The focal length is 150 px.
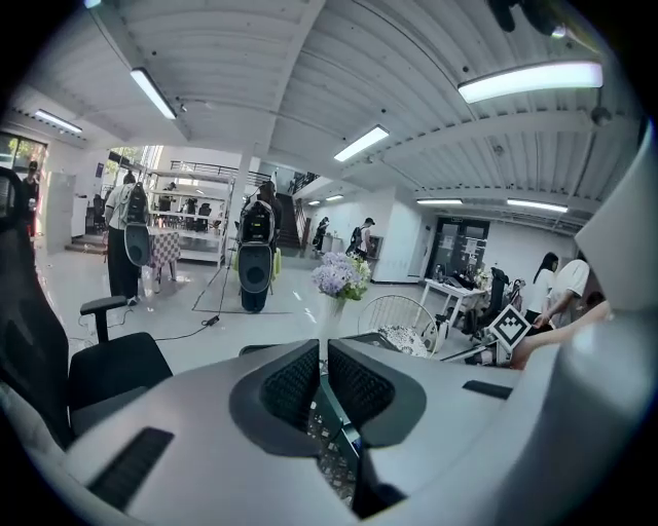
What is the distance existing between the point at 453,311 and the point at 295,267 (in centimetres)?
363.6

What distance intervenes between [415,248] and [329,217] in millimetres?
3301

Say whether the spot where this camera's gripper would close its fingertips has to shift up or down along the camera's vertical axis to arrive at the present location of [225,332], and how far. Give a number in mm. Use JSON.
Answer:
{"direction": "down", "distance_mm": 649}

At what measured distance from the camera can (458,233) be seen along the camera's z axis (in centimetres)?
423.8

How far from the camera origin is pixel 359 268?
45.1 cm

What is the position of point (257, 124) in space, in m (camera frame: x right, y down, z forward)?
(-1.243, -2.489, 2.097)

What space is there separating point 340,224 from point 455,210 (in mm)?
3896

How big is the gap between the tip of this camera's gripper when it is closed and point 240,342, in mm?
1582

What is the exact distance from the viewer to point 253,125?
2.115 metres

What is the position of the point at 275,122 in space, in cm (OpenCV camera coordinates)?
(-81.2, -220.8, 187.4)

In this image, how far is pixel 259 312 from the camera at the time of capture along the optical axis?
1801 millimetres

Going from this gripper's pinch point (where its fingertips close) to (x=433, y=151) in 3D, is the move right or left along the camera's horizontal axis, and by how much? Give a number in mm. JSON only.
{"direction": "right", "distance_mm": 1800}

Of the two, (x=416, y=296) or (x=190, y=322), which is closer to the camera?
(x=190, y=322)

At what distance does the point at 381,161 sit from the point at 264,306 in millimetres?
3205

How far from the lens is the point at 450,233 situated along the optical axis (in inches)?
175.00

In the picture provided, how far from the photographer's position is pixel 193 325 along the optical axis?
123.3 cm

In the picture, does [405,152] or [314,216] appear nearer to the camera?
[405,152]

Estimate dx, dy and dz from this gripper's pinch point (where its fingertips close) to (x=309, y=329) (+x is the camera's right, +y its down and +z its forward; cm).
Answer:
(-20.4, 73.3, 162.0)

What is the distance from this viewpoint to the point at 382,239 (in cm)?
404.6

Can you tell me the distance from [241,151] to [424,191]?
4.763m

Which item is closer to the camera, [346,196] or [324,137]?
[324,137]

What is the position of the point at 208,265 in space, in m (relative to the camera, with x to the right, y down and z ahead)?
(-2.527, 0.064, 2.837)

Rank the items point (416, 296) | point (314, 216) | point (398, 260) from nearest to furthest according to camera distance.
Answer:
point (416, 296), point (398, 260), point (314, 216)

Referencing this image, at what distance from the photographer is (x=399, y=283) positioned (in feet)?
15.296

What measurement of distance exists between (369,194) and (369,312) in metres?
3.622

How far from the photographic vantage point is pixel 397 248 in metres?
4.244

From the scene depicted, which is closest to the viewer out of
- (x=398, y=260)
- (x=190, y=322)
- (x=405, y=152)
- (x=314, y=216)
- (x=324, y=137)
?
(x=190, y=322)
